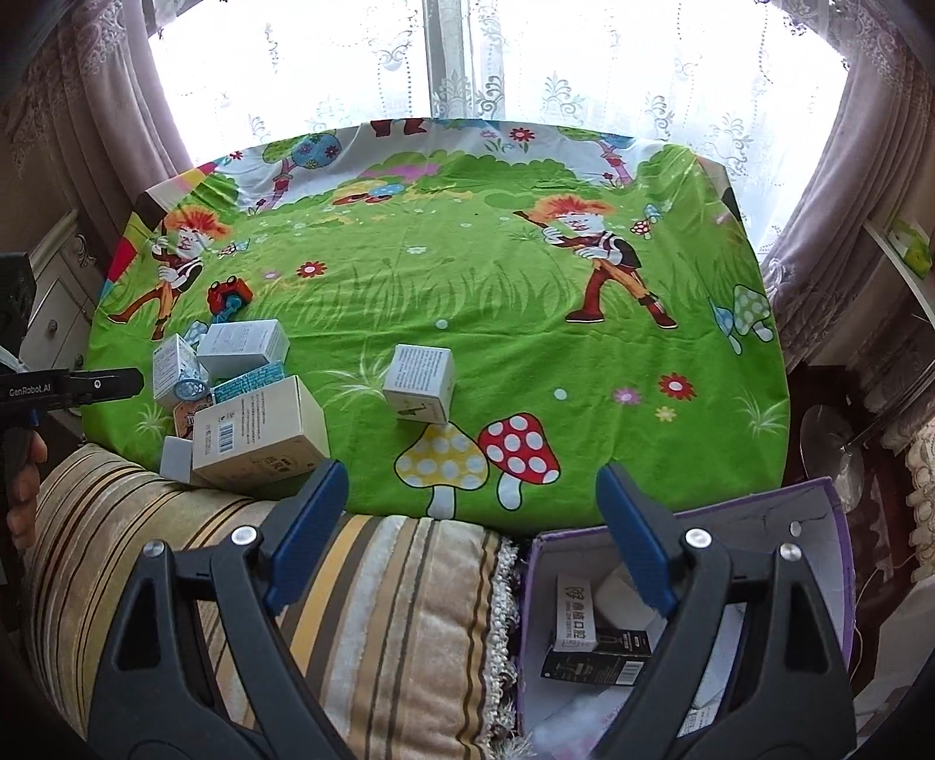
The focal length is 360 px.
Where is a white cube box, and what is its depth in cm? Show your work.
Position in the image: (420, 378)
Edges: (413, 420), (424, 347)
Size in the image = √((424 − 413)² + (420 − 347)²) = 74 px
Real size ≈ 5.3 cm
Distance from the camera = focal length × real size ÷ size in the image = 360 × 5.3 ÷ 74 = 25.8 cm
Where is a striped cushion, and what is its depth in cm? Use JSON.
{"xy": [394, 634], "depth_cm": 12.8}
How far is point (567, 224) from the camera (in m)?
0.422
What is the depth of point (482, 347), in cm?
30.5
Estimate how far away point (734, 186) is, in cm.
60.1
